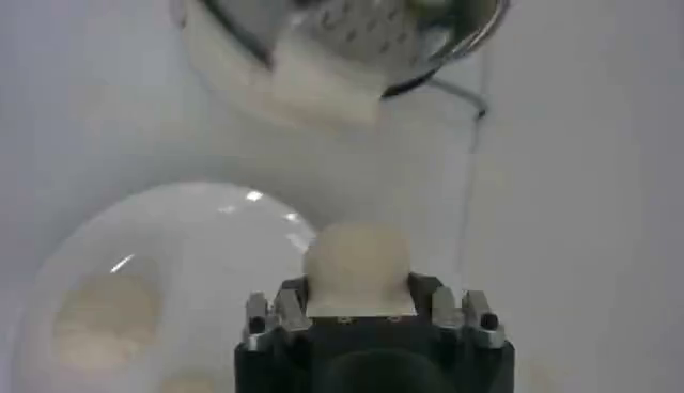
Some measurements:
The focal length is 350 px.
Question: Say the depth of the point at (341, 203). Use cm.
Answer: 45 cm

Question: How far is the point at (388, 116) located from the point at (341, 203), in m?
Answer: 0.15 m

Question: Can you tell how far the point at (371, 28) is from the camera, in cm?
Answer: 32 cm

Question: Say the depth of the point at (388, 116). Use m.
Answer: 0.50 m

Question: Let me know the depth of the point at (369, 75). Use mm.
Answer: 254 mm

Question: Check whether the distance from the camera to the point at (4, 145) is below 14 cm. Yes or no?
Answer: No

